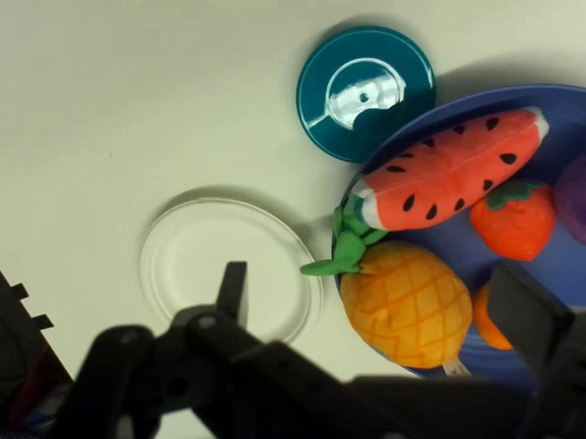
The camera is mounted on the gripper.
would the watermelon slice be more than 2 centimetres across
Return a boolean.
true
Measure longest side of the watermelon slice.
13.1 centimetres
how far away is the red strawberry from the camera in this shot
29.2 centimetres
